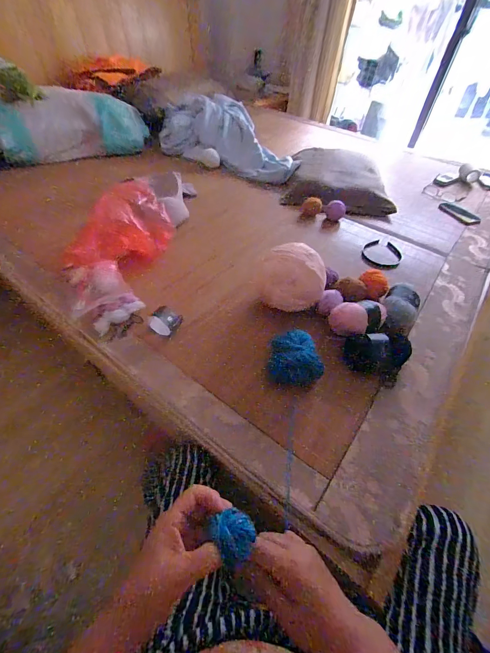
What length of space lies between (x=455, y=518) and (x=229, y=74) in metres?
2.523

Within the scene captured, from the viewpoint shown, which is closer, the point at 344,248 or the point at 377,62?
the point at 344,248

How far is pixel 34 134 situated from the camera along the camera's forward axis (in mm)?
1164

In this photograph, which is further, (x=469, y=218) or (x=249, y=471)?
(x=469, y=218)

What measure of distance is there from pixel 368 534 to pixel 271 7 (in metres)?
2.582

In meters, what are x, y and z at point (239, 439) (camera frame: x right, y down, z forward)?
(-0.009, 0.204, 0.557)

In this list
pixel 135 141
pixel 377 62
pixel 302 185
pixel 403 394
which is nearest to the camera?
pixel 403 394

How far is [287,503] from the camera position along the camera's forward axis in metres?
0.485

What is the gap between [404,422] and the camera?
1.850 ft

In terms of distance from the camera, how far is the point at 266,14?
72.17 inches

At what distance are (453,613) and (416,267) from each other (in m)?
0.750

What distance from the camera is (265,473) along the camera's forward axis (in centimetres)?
52.0

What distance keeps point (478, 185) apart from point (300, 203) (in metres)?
0.827

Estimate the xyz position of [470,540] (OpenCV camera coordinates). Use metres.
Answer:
(0.338, 0.321, 0.461)

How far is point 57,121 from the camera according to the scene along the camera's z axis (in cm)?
119.4

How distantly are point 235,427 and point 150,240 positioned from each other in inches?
20.25

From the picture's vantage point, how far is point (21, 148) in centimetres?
115.7

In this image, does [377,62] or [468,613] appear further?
[377,62]

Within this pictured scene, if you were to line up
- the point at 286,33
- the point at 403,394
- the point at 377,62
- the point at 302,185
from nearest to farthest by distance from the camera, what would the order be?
the point at 403,394 → the point at 302,185 → the point at 286,33 → the point at 377,62

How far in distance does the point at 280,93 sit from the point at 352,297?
6.556 feet

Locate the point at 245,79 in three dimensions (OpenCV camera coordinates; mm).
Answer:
(5, -1636, 2038)

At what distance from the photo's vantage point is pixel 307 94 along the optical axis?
2039mm

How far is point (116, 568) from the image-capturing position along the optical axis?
540 millimetres
